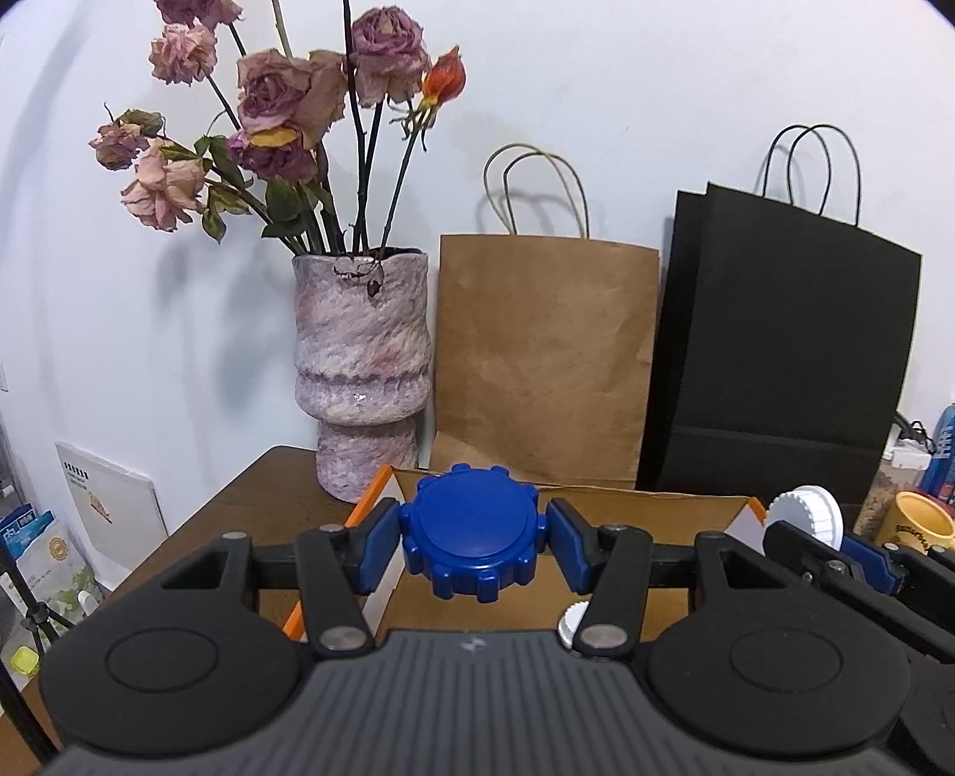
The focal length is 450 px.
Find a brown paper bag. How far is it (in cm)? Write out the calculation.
Pixel: (545, 324)
Opposite edges: (437, 303), (654, 325)
Size in pixels = √((654 − 437)² + (325 − 303)²) = 218 px
Physical size ≈ 20.5 cm
Depth = focal length × physical size ÷ size in pixels = 450 × 20.5 ÷ 218 = 42.3 cm
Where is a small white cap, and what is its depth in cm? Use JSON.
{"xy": [810, 507], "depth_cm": 13.6}
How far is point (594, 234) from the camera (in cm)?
41.0
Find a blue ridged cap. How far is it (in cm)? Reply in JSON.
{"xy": [472, 526], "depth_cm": 14.2}
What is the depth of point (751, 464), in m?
0.341
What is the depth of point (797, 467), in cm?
33.1
